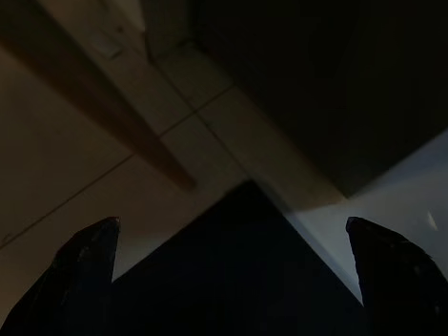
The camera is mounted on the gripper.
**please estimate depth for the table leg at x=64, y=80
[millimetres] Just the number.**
332

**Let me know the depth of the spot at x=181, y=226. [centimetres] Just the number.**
70.9

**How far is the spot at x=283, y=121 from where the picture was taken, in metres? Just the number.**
0.777

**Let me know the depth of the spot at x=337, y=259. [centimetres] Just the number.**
69.4

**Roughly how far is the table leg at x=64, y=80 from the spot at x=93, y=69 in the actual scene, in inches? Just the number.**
1.2

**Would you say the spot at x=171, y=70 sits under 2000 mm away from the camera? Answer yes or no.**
Yes.

